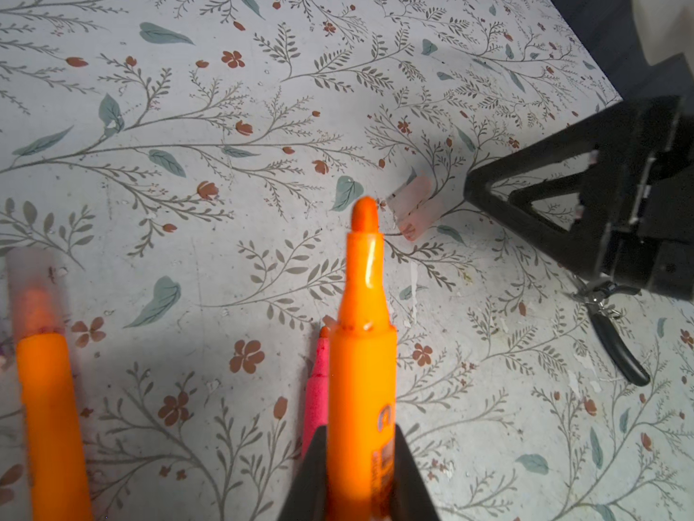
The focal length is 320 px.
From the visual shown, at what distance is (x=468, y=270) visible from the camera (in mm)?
240

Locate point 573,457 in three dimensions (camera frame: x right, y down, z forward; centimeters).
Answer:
(15.1, 12.2, 20.9)

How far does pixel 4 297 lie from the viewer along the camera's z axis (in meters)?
0.139

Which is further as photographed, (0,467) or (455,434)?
(455,434)

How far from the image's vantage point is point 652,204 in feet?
0.428

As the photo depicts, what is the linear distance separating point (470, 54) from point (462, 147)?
15.2cm

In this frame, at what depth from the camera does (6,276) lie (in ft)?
0.467

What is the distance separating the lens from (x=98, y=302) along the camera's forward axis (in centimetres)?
15.0

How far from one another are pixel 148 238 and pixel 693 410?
1.436 ft

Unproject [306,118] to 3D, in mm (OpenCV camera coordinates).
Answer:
(-30, -99, 239)

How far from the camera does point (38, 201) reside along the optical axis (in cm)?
15.7

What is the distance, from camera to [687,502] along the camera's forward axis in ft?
0.749

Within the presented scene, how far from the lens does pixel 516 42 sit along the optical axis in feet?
1.417

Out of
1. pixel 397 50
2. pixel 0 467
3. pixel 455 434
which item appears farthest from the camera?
pixel 397 50

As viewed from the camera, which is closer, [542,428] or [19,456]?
[19,456]

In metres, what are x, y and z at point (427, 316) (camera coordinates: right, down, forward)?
(0.053, 0.035, 0.211)

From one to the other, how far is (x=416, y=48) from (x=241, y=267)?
29.4 cm

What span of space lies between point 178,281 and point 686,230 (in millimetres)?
221

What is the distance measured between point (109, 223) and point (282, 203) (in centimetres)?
9.0

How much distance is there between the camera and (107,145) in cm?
17.8

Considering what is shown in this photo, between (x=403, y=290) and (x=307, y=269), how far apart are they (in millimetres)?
65

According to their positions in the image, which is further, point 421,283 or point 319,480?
point 421,283

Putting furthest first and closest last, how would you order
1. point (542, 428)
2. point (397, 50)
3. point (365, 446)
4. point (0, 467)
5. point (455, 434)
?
point (397, 50) → point (542, 428) → point (455, 434) → point (0, 467) → point (365, 446)
